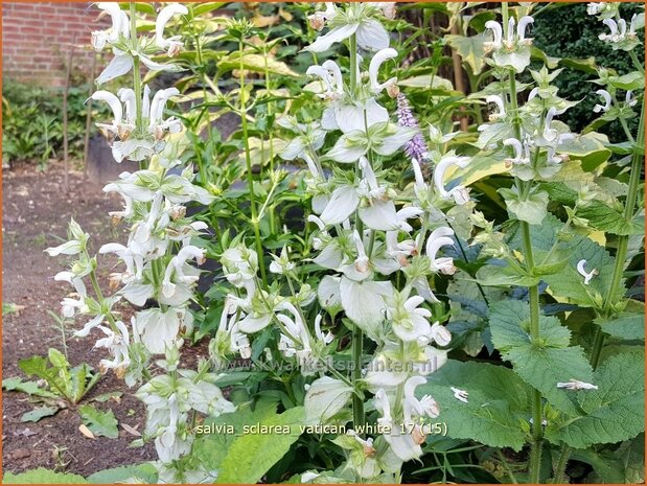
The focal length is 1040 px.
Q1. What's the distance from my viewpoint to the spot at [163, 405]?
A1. I'd say 107.5 centimeters.

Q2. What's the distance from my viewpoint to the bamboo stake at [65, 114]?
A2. I'd say 344.3 centimeters.

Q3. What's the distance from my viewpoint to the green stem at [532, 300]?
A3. I'd say 120.5 centimeters.

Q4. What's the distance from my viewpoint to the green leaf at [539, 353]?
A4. I'd say 118.5 centimeters.

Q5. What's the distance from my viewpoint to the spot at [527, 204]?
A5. I'd say 118.9 centimeters.

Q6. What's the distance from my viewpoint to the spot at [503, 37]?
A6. I'd say 120.9 centimeters.

